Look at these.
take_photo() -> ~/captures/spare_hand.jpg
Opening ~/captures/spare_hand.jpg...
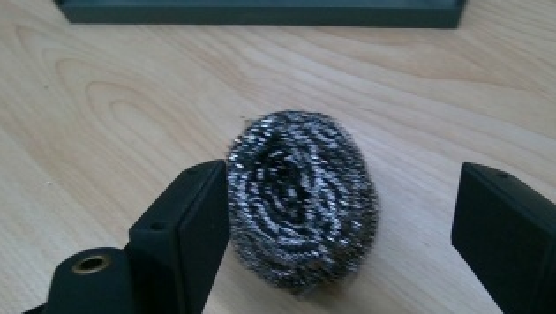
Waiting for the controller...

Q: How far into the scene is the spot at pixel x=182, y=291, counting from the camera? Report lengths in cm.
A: 6.9
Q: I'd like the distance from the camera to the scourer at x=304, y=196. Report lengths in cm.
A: 13.0
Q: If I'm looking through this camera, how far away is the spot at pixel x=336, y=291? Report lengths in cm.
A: 14.8
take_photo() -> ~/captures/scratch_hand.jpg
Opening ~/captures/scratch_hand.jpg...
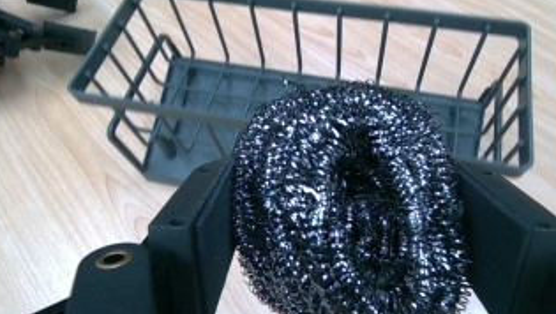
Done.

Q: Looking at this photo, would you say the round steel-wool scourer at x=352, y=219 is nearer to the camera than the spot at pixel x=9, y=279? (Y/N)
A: Y
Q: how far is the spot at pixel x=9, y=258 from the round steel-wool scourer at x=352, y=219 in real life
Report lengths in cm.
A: 29.3
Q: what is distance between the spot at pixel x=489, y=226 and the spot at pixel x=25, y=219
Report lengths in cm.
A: 32.0
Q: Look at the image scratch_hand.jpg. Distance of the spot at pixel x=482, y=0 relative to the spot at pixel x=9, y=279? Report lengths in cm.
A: 44.4
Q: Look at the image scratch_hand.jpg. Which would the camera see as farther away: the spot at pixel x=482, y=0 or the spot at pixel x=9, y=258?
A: spot at pixel x=482, y=0
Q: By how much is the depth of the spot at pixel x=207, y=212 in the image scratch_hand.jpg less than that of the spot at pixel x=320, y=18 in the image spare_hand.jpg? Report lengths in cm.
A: 13.9
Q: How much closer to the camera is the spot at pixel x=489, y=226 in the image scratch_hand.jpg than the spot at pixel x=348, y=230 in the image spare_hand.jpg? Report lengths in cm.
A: 4.7
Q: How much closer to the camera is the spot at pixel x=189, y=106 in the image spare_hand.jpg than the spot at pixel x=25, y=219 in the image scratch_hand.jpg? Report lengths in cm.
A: 9.2
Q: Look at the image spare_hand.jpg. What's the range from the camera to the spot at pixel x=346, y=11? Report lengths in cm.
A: 20.8
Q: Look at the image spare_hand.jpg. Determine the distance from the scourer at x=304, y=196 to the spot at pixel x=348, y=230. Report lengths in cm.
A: 1.9
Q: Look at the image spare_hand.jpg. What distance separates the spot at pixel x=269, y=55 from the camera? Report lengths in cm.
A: 21.3
